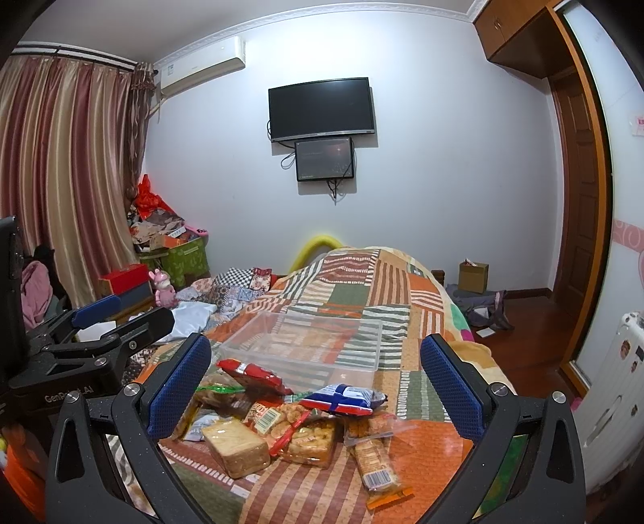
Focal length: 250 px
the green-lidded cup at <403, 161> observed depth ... no green-lidded cup in view
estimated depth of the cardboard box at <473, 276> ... 1.36 m
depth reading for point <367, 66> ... 1.32 m
